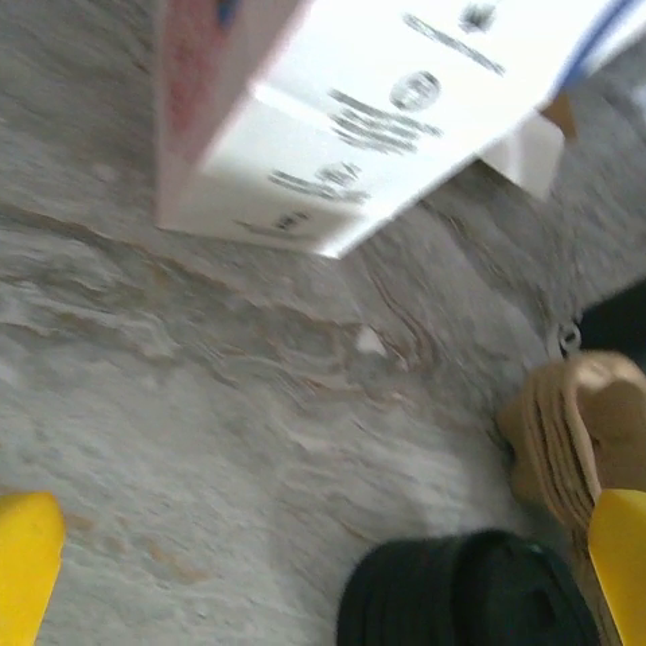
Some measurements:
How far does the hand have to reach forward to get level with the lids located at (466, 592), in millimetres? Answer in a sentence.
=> To be level with the lids located at (466, 592), the gripper must still advance 79 mm.
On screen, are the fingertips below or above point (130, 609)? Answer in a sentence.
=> The fingertips appear above point (130, 609) in the 2D image.
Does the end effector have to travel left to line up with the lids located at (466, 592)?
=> no
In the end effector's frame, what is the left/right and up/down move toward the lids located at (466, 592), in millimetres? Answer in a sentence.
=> Aligning the claw with the lids located at (466, 592) in the gripper's frame takes 59 mm right and 121 mm down.
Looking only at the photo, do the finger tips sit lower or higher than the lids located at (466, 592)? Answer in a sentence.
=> The finger tips are higher in the photo.
